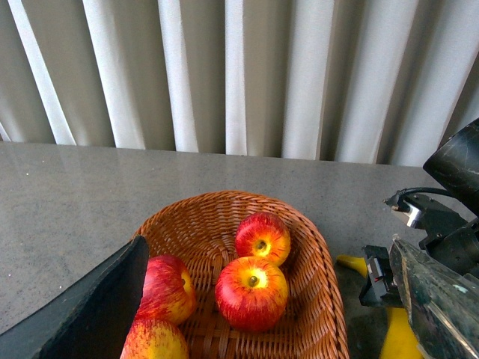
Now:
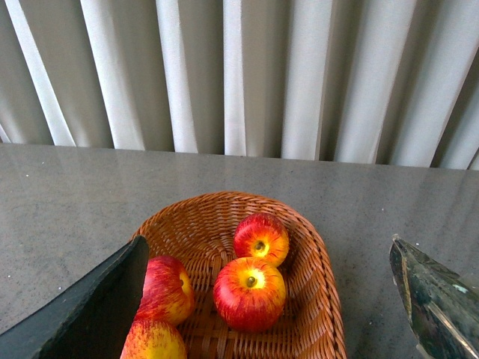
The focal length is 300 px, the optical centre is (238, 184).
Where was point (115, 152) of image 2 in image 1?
[116, 151]
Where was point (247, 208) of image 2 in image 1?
[248, 207]
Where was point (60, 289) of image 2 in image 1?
[61, 288]
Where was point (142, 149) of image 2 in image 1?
[143, 148]
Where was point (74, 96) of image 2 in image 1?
[75, 95]
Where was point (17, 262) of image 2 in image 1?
[18, 260]
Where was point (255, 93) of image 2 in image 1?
[256, 93]
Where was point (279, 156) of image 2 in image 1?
[280, 156]
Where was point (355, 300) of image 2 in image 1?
[356, 300]
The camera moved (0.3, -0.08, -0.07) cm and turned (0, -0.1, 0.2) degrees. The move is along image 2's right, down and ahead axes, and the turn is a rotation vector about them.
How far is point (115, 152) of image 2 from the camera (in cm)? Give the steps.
Same point in image 1: (116, 151)
Lens distortion: small
With the camera's turn undone = (116, 151) rotated by (0, 0.1, -0.2) degrees = (116, 151)
Shift in x = 116 − 115 = 1 px, too small to triangulate
Depth ≈ 71.6 cm
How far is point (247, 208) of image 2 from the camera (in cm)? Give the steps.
Same point in image 1: (248, 207)
Lens distortion: small
With the camera's turn undone = (248, 207) rotated by (0, 0.1, -0.2) degrees = (249, 207)
Shift in x = 249 − 247 = 2 px, too small to triangulate
Depth ≈ 43.2 cm
